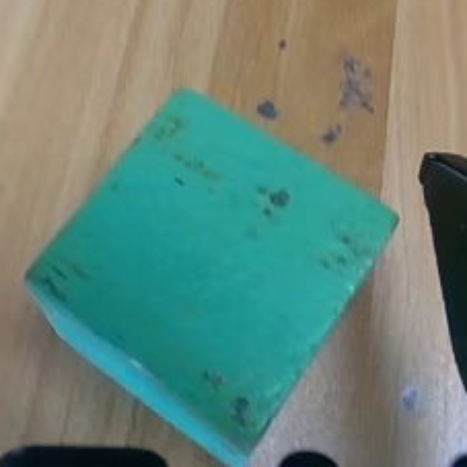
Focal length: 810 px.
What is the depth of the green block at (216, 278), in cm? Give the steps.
Actual size ~ 4.0 cm
Edges: (89, 197), (322, 345)
Size in the image = sqrt((322 - 89)**2 + (345 - 197)**2) = 276 px
Depth = focal length * actual size / size in the image = 810 * 4.0 / 276 = 11.7 cm
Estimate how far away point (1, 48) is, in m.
0.187
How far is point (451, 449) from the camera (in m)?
0.140
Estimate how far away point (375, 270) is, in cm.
15.6
